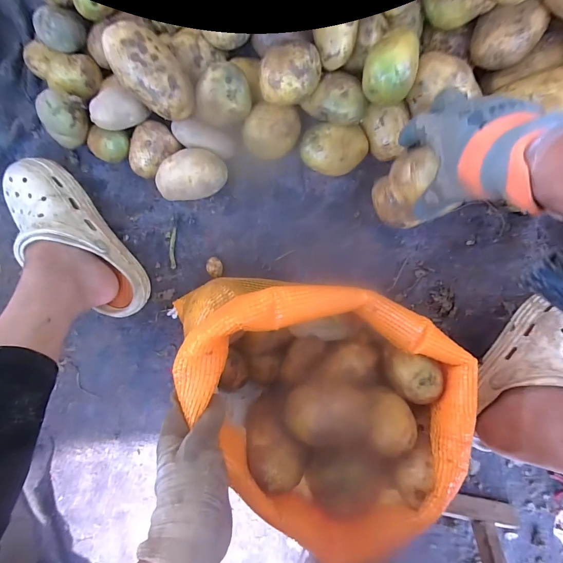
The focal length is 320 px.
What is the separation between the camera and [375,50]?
0.36 meters

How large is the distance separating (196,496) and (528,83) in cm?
51.0

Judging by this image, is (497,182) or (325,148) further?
(325,148)

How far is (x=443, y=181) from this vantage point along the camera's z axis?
0.30m

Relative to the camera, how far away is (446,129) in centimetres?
28.8

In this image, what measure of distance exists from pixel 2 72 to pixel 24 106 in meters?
0.05

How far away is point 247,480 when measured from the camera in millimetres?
293

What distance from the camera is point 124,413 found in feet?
1.64

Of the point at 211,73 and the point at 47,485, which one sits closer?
the point at 211,73

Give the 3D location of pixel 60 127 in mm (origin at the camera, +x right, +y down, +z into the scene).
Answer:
(-294, -204, 424)

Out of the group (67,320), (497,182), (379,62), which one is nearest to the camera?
(497,182)

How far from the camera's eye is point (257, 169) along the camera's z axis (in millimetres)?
475

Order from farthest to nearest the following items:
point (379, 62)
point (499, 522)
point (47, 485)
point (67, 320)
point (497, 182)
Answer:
point (47, 485)
point (499, 522)
point (67, 320)
point (379, 62)
point (497, 182)

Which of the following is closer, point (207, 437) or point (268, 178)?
point (207, 437)

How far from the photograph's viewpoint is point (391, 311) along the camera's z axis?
1.085 feet

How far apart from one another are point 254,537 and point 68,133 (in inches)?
25.51

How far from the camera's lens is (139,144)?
1.448ft

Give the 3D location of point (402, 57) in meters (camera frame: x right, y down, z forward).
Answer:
(0.130, -0.239, 0.342)

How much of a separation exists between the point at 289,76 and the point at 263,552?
0.67 metres

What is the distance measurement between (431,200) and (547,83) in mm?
183

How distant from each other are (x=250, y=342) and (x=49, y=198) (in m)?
0.34

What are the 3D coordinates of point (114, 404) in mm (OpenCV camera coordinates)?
(-262, 192, 500)

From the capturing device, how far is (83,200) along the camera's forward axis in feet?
1.53
